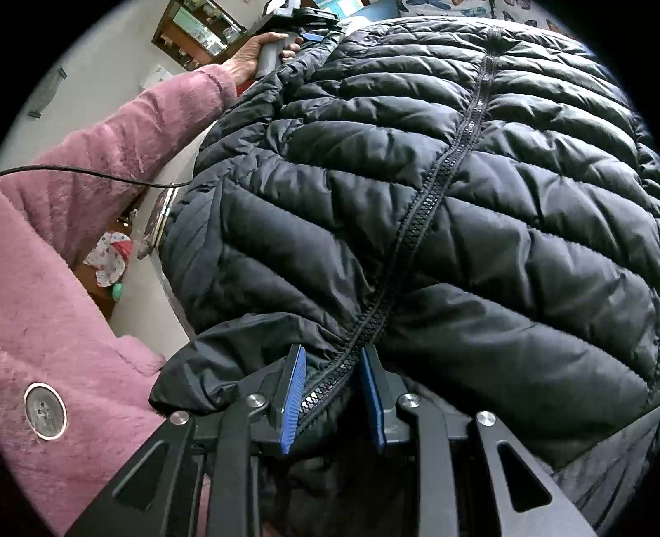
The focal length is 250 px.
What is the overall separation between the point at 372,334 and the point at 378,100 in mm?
163

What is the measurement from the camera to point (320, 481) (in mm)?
89

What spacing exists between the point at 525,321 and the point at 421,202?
7.4 cm

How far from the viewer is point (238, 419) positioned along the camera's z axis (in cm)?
6.5

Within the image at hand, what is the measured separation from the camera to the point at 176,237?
0.537 feet

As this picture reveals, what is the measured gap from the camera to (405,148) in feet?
0.409

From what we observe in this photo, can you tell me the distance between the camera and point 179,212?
0.568 feet

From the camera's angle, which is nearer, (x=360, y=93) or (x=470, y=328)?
(x=470, y=328)

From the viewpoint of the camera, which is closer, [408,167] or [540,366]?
[540,366]

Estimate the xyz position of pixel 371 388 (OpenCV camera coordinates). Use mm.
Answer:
(14, 37, 85)

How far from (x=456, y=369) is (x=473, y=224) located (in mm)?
61

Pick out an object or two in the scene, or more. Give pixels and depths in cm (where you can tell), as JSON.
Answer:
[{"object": "black puffer jacket", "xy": [474, 206], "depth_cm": 10.0}, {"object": "pink sleeve", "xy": [123, 136]}]

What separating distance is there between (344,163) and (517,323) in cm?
12.6

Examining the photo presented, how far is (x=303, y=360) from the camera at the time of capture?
110 mm

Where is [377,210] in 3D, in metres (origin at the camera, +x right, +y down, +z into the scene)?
(0.022, -0.037, 0.122)

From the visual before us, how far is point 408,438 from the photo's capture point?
0.063 m

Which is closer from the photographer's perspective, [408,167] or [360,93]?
[408,167]

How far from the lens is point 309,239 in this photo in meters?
0.134
